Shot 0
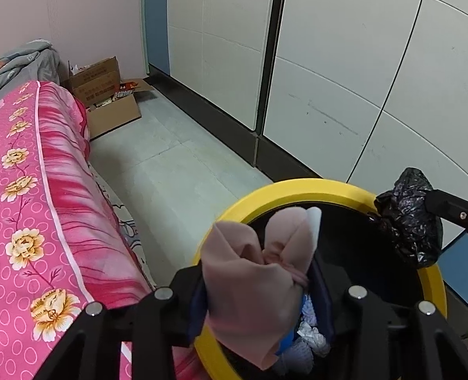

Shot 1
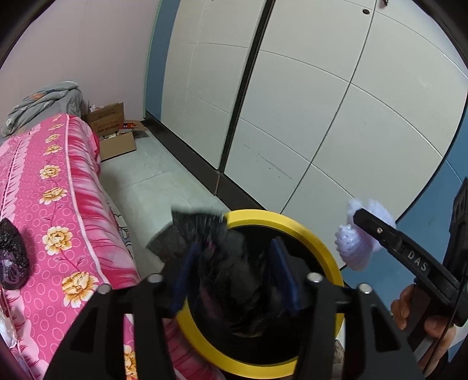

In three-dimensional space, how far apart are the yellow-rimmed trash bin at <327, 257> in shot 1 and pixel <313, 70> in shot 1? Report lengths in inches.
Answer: 21.3 inches
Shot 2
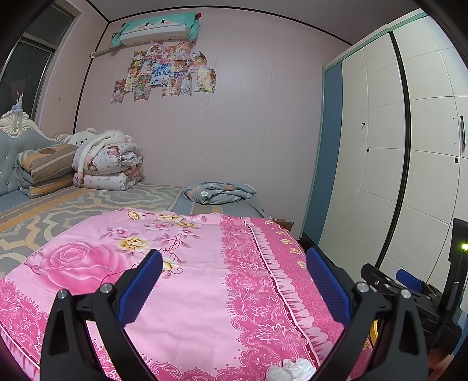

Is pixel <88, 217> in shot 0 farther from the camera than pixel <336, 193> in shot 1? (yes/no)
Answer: no
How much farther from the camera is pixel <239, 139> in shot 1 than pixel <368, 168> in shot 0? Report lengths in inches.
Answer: 7.3 inches
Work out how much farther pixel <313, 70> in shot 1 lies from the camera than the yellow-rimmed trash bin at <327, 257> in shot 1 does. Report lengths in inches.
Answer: 5.6 inches
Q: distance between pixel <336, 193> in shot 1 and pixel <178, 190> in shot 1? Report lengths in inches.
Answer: 33.8 inches
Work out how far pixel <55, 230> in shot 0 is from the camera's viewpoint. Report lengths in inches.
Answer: 7.5 inches
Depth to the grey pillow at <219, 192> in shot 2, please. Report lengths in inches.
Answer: 52.0 inches
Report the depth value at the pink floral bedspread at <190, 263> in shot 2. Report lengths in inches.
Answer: 18.8 inches
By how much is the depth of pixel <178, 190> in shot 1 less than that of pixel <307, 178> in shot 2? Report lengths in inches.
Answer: 30.1 inches
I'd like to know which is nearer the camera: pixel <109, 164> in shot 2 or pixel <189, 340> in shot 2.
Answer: pixel <189, 340> in shot 2
